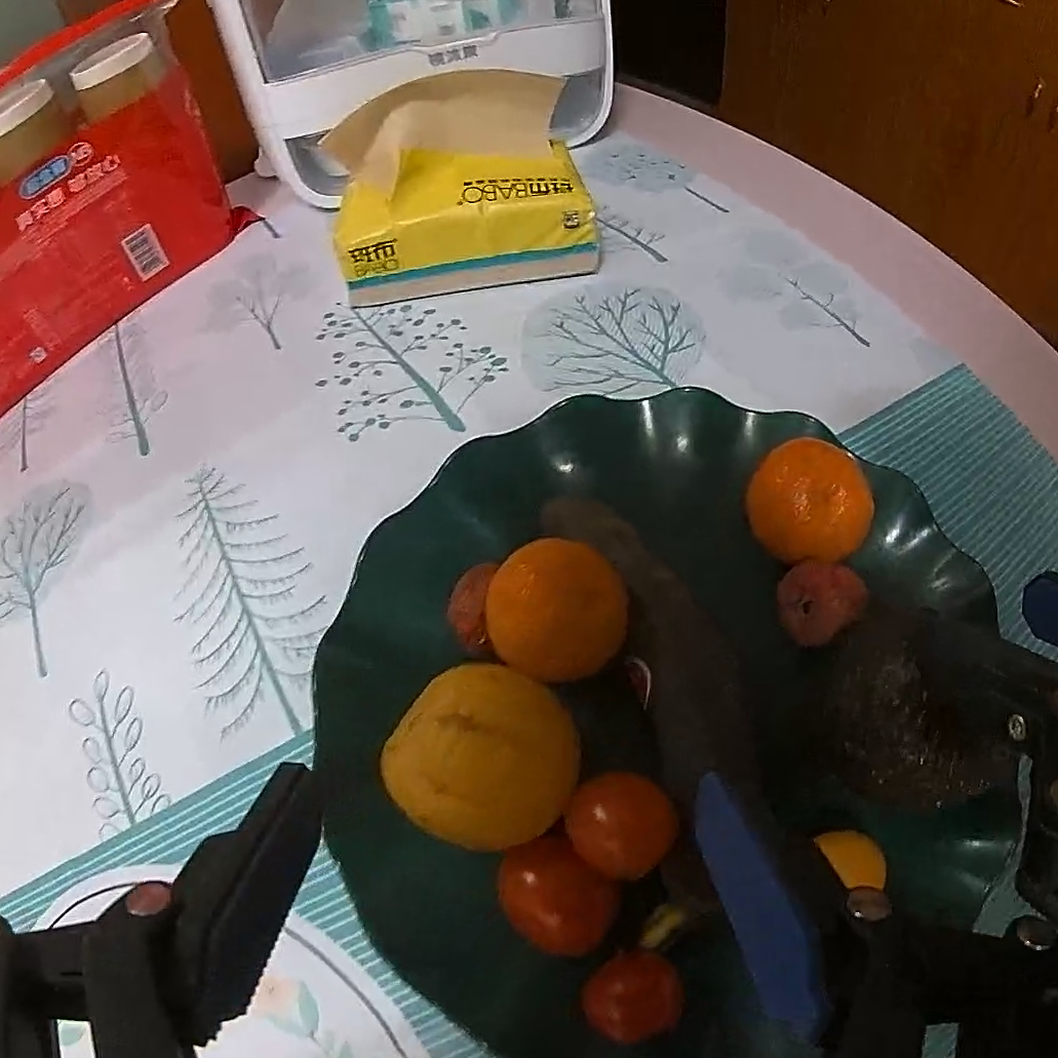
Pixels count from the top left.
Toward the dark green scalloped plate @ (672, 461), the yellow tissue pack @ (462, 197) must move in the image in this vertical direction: down.
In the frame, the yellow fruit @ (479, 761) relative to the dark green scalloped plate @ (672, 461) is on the left.
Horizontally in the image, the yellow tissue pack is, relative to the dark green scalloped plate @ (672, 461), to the left.
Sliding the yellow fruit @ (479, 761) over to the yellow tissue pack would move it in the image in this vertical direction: up.
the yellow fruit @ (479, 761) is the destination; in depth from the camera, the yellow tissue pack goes closer
